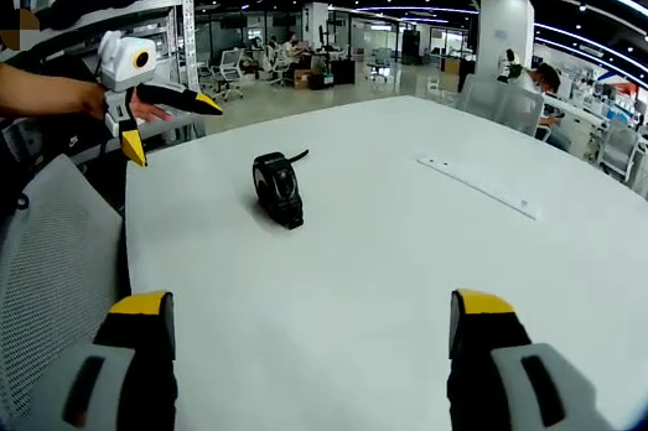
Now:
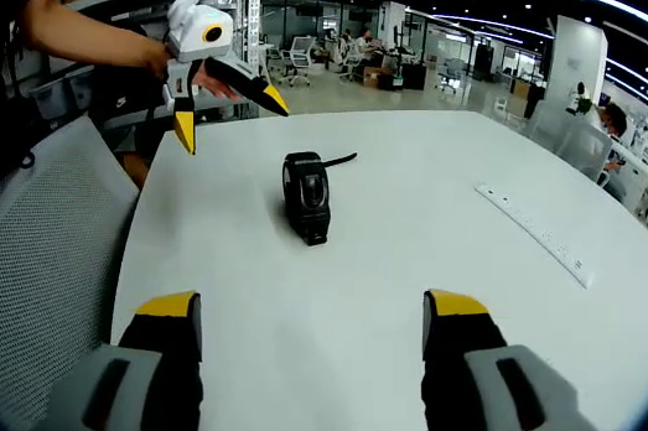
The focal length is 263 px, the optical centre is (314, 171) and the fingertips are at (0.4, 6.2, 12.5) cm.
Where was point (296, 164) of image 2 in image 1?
[266, 163]
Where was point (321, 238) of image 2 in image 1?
[298, 221]
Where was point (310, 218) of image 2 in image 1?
[286, 206]
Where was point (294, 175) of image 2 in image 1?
[266, 173]
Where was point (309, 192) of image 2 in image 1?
[282, 184]
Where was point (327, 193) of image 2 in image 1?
[296, 184]
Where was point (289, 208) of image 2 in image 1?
[264, 203]
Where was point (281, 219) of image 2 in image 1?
[259, 213]
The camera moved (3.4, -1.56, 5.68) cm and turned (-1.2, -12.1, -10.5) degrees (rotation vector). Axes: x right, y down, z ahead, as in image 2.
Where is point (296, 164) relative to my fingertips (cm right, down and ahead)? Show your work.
In image 1: (266, 163)
Lens distortion: small
Corrected for the turn = (266, 163) rotated by (1.2, 12.1, 10.5) degrees = (324, 154)
Disparity in x = 324 - 296 = 28 px
Pixels from centre = 324 - 314 = 10 px
Depth = (focal length · move right - pixels from centre · move ahead) / disparity = (263 · 3.4 - 10 · 5.68) / 28 = (894.2 - 56.8) / 28 = 837.4 / 28 = 29.9 cm
Right of the camera = (x - centre x) · depth / focal length = (296 - 314) · 29.9 / 263 = -2.0 cm
Down from the camera = (y - centre y) · depth / focal length = (164 - 171) · 29.9 / 263 = -0.8 cm
Offset = (right, down, depth) - fingertips = (-2.0, -0.8, 29.9) - (0.4, 6.2, 12.5) = (-2.4, -7.0, 17.4) cm
If I closed now, would that point be between the fingertips? no
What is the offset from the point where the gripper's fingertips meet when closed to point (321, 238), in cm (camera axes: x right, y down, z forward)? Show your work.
In image 1: (298, 221)
Lens distortion: small
Corrected for the turn = (298, 221) rotated by (1.2, 12.1, 10.5) degrees = (345, 217)
Disparity in x = 345 - 321 = 24 px
Pixels from centre = 345 - 314 = 31 px
Depth = (focal length · move right - pixels from centre · move ahead) / disparity = (263 · 3.4 - 31 · 5.68) / 24 = (894.2 - 176.08) / 24 = 718.12 / 24 = 29.9 cm
Right of the camera ≈ 0.8 cm
Down from the camera ≈ 7.8 cm
Offset = (right, down, depth) - fingertips = (0.8, 7.8, 29.9) - (0.4, 6.2, 12.5) = (0.4, 1.6, 17.4) cm
If I closed now, would that point be between the fingertips? no
